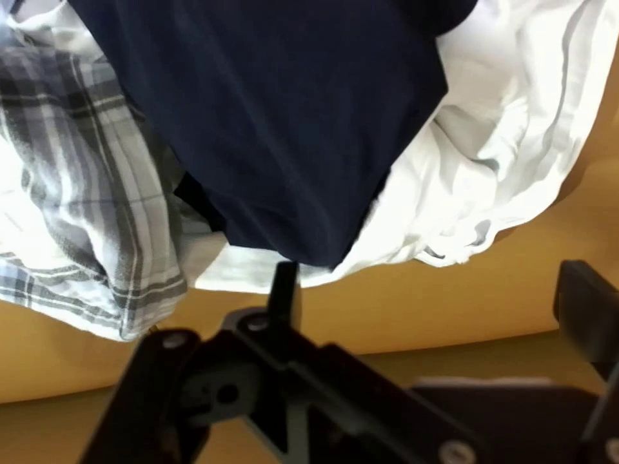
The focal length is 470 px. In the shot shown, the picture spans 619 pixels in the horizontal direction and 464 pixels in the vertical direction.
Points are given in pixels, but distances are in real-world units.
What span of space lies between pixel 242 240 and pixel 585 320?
7.84 inches

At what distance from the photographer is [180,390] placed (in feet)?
0.314

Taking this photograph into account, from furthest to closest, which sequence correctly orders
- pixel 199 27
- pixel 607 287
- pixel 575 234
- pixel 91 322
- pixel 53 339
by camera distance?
pixel 53 339 > pixel 575 234 > pixel 91 322 > pixel 199 27 > pixel 607 287

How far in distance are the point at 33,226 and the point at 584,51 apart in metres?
0.307

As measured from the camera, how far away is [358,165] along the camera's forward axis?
23.2 cm

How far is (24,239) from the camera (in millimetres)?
254

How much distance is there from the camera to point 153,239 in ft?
0.890

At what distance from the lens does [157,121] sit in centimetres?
24.9

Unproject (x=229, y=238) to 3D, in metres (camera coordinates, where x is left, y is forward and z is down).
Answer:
(0.049, 0.296, 0.004)

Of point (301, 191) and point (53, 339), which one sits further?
point (53, 339)

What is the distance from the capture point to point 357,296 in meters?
0.465

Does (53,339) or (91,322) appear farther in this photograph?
(53,339)

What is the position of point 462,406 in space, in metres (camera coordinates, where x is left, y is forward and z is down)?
(-0.029, 0.088, 0.033)

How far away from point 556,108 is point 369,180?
12.6 centimetres

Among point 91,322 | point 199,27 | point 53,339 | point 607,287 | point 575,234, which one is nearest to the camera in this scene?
point 607,287

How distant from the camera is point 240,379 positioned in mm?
116

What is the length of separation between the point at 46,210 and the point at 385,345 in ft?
1.155

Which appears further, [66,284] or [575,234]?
[575,234]

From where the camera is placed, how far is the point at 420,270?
0.433 meters

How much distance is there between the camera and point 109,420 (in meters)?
0.087

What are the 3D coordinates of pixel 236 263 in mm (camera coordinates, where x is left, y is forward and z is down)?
(45, 298, 20)

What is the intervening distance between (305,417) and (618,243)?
15.46 inches

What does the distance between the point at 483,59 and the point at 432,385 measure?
0.715 feet
